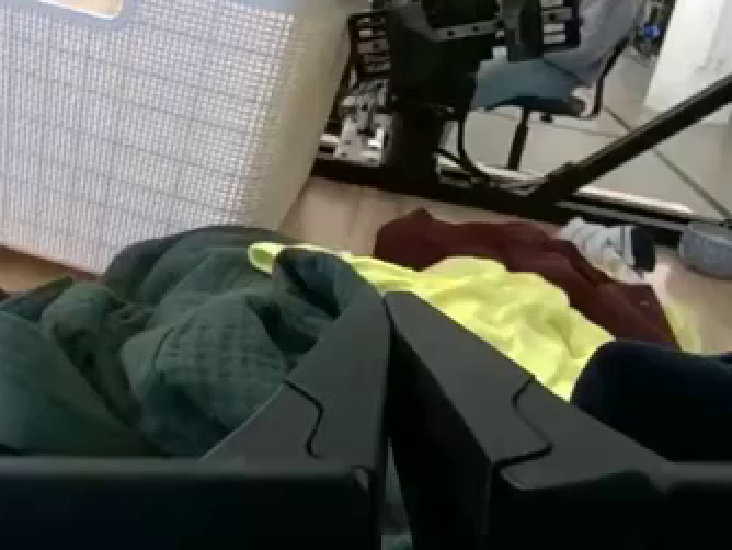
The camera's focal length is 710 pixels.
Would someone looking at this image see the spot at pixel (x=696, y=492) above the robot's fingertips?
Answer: No.
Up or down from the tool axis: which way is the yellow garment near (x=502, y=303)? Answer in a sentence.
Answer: In the end effector's frame, the vertical direction toward the yellow garment near (x=502, y=303) is down.
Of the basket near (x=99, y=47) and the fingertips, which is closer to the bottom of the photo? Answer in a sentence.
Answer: The fingertips are nearer the bottom of the photo than the basket near (x=99, y=47).
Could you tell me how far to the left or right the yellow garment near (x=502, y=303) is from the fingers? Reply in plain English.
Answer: 7.6 cm to the right to line up with the yellow garment near (x=502, y=303).
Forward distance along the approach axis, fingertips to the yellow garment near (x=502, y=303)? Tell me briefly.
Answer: Looks like 20.5 cm.
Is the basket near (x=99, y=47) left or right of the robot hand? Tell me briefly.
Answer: Confirmed: left.
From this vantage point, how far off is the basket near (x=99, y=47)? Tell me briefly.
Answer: 40.4 cm, roughly.
